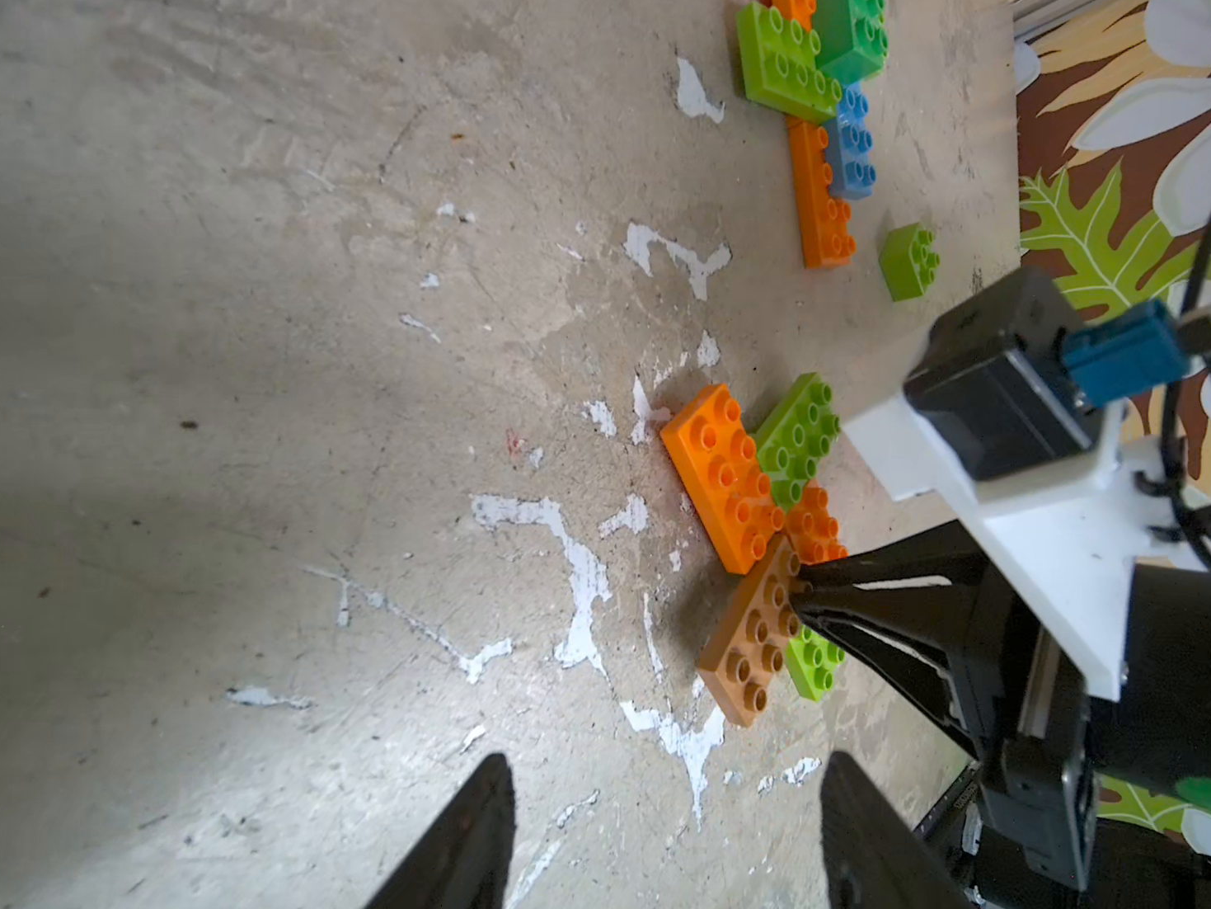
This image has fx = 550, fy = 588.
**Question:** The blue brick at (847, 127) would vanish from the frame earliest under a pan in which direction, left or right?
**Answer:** left

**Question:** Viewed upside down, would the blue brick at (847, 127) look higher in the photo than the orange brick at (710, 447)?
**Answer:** no

